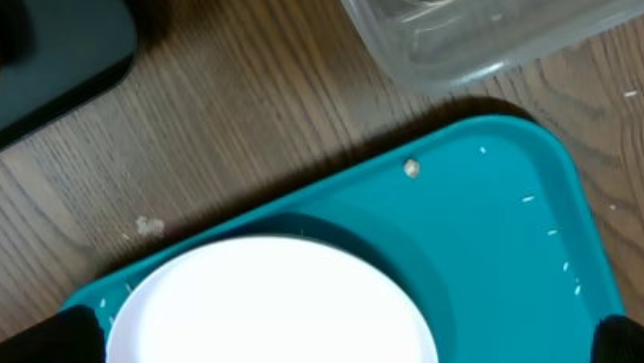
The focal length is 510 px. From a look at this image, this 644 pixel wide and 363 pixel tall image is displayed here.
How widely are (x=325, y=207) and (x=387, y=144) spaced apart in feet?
0.155

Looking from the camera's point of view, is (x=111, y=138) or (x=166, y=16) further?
(x=111, y=138)

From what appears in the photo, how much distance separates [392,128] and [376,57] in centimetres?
3.8

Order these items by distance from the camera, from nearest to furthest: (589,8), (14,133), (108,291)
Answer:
1. (589,8)
2. (14,133)
3. (108,291)

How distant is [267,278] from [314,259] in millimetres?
29

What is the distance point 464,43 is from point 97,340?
8.16 inches

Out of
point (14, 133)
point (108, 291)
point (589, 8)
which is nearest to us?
point (589, 8)

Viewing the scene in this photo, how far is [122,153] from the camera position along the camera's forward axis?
10.69 inches

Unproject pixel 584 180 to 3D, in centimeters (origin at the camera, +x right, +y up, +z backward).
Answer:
(14.4, 0.0, -27.2)

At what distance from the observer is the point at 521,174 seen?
0.267 m

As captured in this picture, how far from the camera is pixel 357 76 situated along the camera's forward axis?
0.254 meters

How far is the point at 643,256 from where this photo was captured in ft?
0.948

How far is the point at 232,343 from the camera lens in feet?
1.007

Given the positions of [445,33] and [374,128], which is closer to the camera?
[445,33]

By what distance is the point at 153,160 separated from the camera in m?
0.272

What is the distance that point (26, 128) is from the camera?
0.863ft

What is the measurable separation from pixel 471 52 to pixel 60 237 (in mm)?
240

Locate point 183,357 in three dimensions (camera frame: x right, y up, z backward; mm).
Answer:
(-80, -103, -310)

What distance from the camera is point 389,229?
281 mm

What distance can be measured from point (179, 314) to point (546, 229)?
212 mm

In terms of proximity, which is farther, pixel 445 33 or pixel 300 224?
pixel 300 224

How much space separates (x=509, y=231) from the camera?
0.280m

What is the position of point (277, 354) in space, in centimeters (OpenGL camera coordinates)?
(-2.6, -10.2, -31.0)
